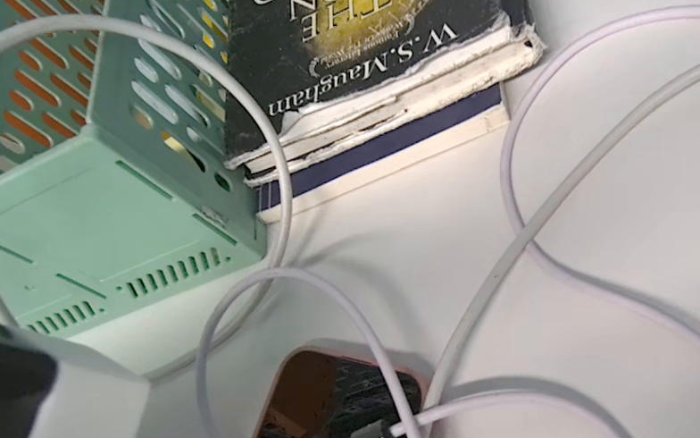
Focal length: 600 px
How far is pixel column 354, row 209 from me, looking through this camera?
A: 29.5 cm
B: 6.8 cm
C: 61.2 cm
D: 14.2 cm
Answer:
A
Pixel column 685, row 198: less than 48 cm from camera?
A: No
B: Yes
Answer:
B
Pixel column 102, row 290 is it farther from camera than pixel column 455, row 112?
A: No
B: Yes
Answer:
B
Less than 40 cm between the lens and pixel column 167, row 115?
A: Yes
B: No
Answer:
A
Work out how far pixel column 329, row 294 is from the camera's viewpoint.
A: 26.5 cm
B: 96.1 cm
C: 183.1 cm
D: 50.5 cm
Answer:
A
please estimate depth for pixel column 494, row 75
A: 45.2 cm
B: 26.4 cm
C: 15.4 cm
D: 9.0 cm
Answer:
B
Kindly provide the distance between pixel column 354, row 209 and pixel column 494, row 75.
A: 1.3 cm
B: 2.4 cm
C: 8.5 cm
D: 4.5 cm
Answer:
C
